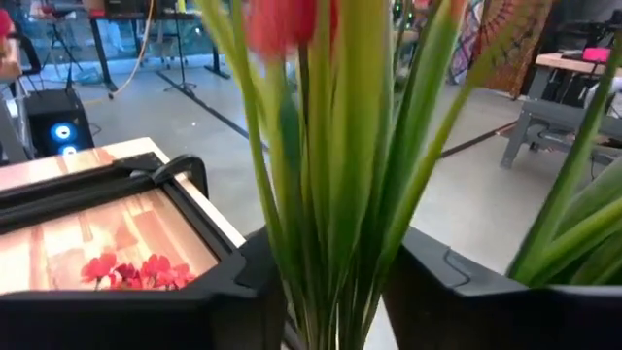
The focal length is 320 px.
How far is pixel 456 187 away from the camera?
2.17m

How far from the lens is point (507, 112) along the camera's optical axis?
375.8 cm

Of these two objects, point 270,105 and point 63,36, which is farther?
point 63,36

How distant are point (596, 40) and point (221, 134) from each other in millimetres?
2797

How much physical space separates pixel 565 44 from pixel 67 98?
3.40 meters

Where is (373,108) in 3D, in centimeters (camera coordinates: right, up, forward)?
(1.4, 1.4, 6.9)

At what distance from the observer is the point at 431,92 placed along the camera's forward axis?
72 mm

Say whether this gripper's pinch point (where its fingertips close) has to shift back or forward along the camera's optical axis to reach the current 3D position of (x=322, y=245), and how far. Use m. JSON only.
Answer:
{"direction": "back", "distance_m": 0.031}

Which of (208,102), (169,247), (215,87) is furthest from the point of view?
(215,87)

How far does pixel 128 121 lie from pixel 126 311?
3167 mm

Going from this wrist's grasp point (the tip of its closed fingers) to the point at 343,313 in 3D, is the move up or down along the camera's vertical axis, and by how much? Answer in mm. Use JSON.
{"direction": "down", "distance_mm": 19}

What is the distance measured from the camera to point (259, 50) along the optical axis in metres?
0.07

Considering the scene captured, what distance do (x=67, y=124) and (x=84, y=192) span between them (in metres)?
1.51

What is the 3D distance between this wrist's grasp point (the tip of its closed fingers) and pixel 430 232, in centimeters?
177.9

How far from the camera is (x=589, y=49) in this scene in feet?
6.92

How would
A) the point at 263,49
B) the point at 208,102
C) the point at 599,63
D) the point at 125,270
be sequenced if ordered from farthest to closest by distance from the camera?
the point at 208,102 → the point at 599,63 → the point at 125,270 → the point at 263,49

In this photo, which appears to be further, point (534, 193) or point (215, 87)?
point (215, 87)

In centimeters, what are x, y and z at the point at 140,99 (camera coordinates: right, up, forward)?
(-173.4, 73.6, 322.2)

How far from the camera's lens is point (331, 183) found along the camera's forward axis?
7.4 cm

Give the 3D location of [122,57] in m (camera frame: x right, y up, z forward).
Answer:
(-2.161, 1.316, 3.628)

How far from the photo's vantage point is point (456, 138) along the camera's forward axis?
294.3 cm

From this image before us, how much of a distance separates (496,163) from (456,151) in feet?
1.07

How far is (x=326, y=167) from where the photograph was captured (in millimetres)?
74

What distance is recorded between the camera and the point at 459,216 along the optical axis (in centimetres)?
187.8

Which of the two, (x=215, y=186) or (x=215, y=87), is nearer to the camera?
(x=215, y=186)

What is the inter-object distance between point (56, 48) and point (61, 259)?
4.03 m

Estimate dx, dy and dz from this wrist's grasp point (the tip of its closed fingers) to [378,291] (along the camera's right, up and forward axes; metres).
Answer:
(0.007, -0.012, -0.028)
